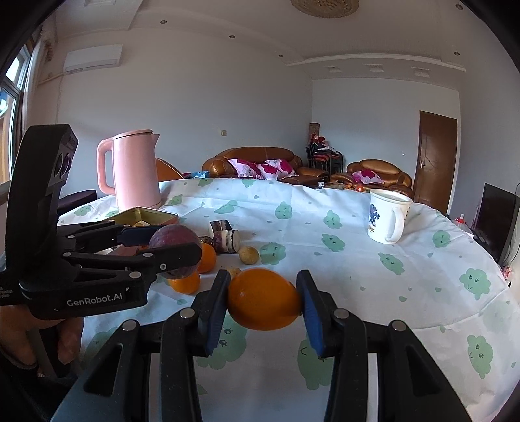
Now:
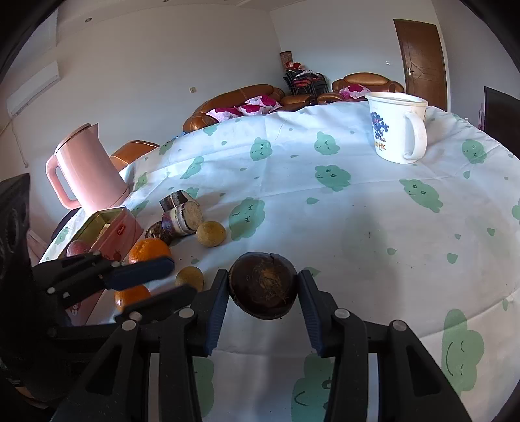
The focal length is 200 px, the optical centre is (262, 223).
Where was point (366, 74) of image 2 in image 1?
[380, 161]
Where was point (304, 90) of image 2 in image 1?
[320, 165]
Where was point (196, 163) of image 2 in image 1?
[230, 205]
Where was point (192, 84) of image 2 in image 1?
[224, 127]
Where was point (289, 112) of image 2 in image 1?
[310, 188]
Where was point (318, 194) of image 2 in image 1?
[321, 250]
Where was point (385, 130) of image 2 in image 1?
[377, 218]
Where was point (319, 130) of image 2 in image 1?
[330, 209]
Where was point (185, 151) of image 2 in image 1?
[222, 191]
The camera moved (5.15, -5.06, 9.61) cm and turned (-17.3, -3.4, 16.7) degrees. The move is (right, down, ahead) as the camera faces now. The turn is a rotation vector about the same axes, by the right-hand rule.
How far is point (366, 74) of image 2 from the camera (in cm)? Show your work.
Same point in image 1: (380, 161)
Lens distortion: too large to triangulate
Estimated depth ≈ 243.9 cm
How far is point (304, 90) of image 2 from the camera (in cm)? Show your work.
Same point in image 1: (320, 165)
Lens distortion: too large to triangulate
Estimated depth ≈ 321.4 cm
